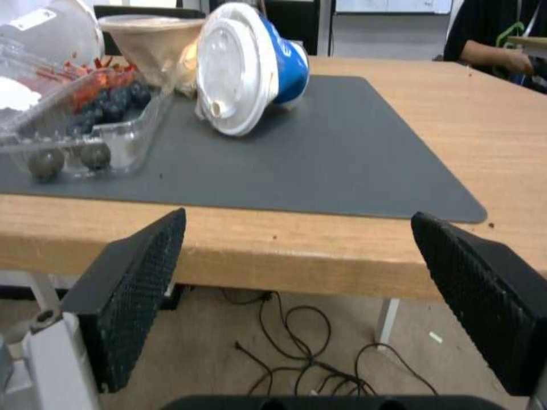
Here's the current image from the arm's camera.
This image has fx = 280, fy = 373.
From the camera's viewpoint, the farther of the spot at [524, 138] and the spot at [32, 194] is the spot at [524, 138].
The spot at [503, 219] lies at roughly 18 cm from the camera.
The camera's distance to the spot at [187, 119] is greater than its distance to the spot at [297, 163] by 7 cm.
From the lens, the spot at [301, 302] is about 115 cm away.
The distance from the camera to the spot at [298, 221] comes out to 18 cm.
